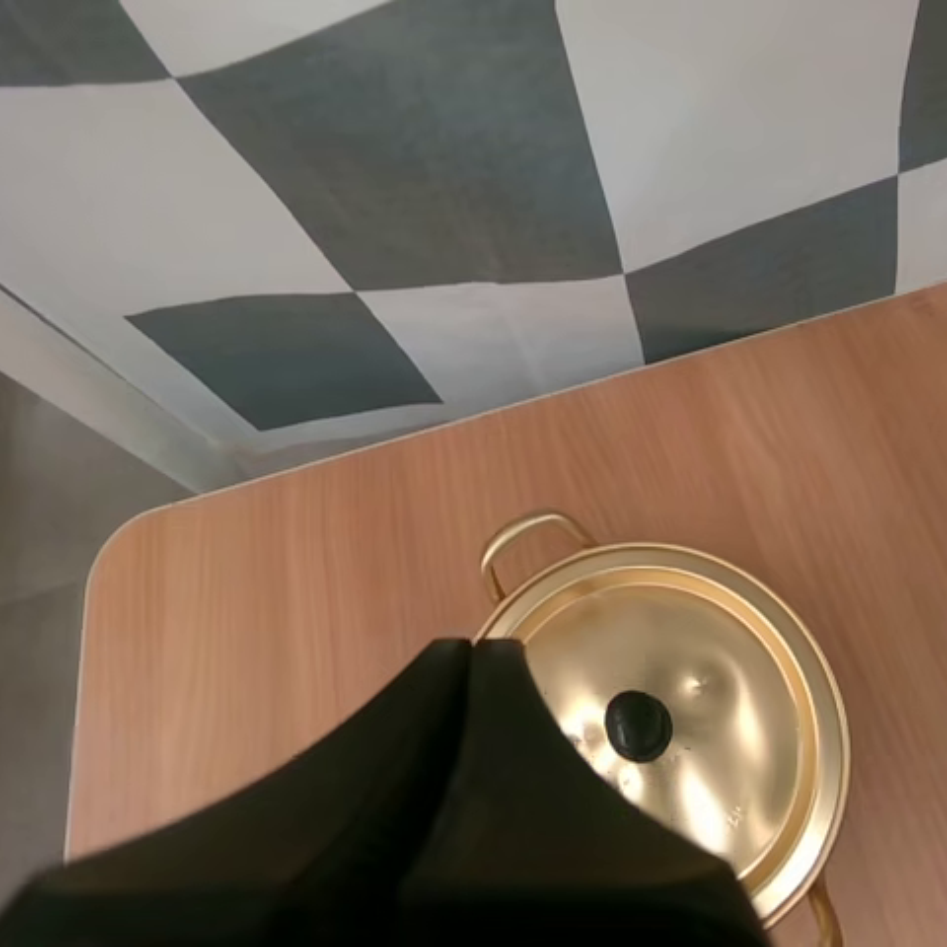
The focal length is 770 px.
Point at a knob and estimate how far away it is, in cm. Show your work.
Pixel: (640, 727)
Endpoints: (638, 691), (638, 762)
Apparent size = 762 - 691 = 71 px
Physical size ~ 2.7 cm
Distance = focal length * physical size / apparent size = 770 * 2.7 / 71 = 29.3 cm
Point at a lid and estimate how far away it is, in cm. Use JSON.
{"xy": [732, 701], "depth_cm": 32.5}
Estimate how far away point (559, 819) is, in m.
0.06
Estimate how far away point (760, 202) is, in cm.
40.8
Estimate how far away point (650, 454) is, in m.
0.46
